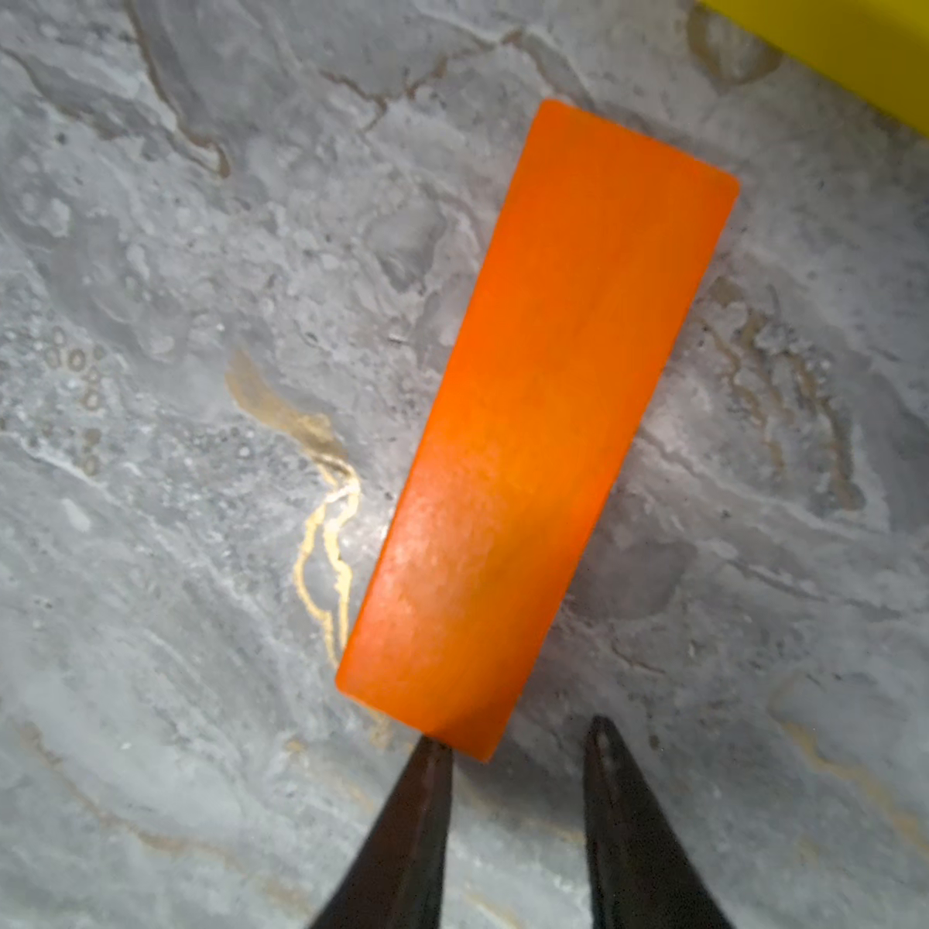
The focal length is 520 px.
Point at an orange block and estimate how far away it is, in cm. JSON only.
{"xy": [550, 417], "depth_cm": 7.9}
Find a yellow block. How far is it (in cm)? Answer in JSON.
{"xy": [928, 73], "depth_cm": 6.6}
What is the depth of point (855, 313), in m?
0.081
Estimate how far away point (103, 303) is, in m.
0.093
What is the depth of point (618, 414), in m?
0.078
